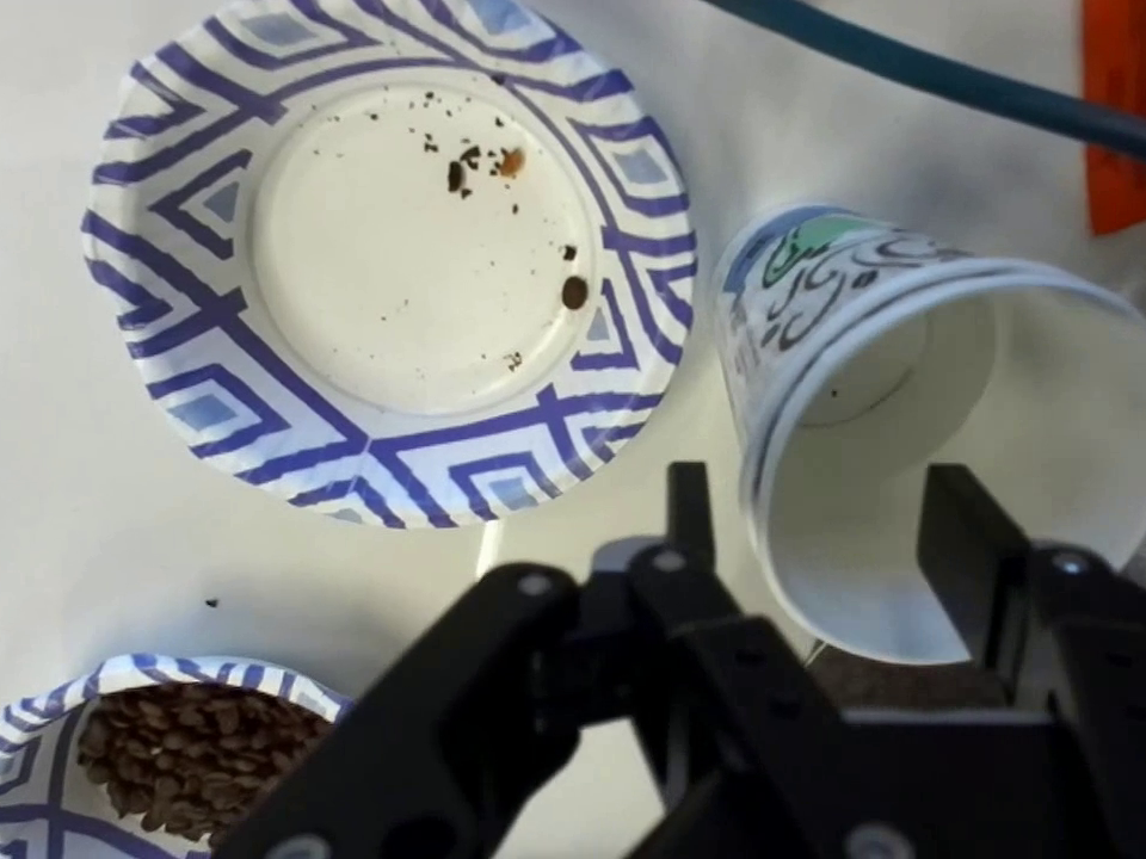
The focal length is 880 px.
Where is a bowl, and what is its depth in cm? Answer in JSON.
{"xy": [399, 261], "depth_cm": 25.9}
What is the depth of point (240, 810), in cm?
33.9
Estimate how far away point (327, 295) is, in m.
0.259
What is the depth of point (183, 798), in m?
0.332
